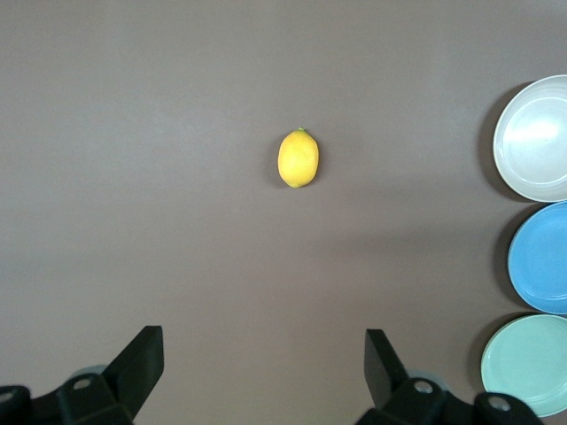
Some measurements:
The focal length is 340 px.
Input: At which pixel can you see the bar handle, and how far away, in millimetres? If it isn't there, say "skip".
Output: skip
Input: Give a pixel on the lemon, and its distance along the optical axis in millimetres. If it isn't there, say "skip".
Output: column 299, row 159, 517 millimetres
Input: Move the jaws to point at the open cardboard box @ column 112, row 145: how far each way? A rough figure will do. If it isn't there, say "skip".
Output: skip
